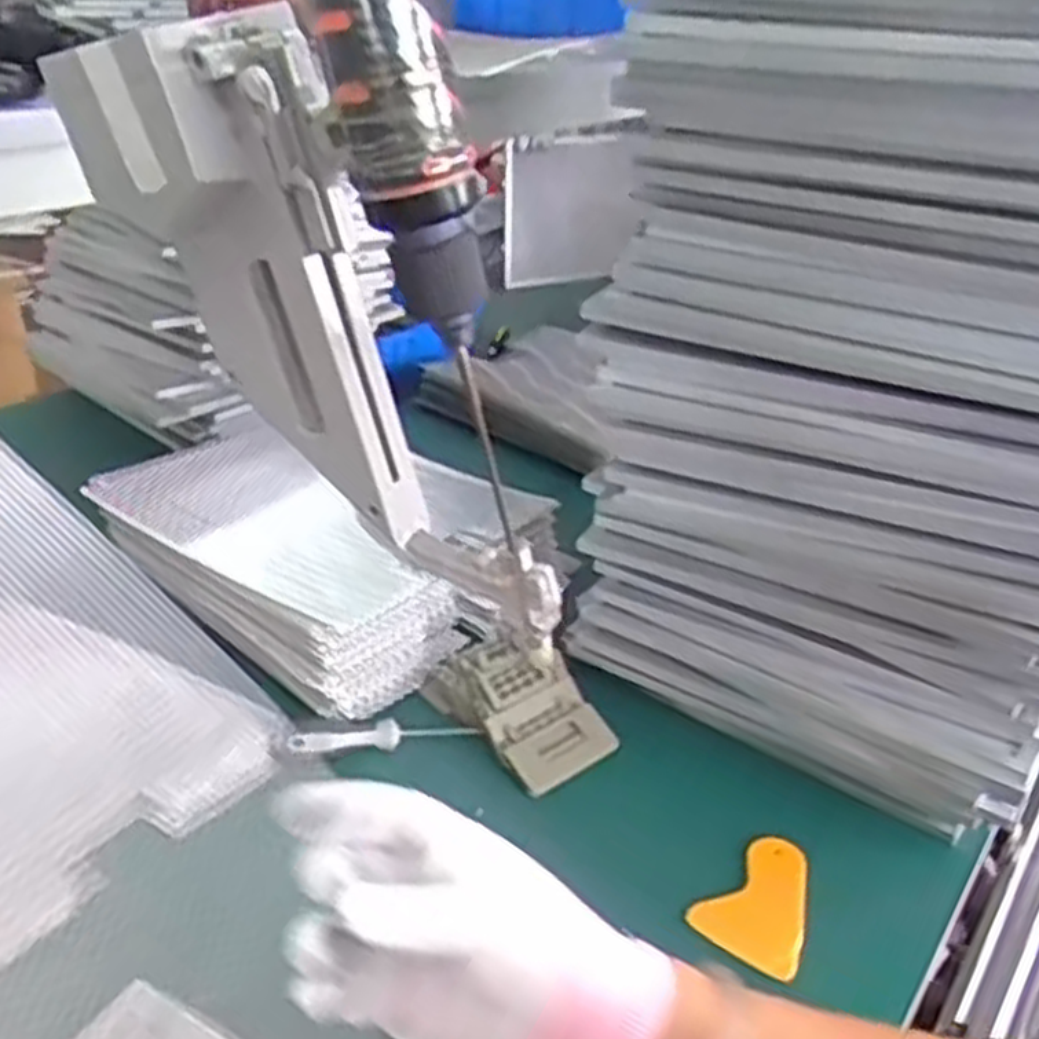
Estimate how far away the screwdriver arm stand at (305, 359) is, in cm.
35.4
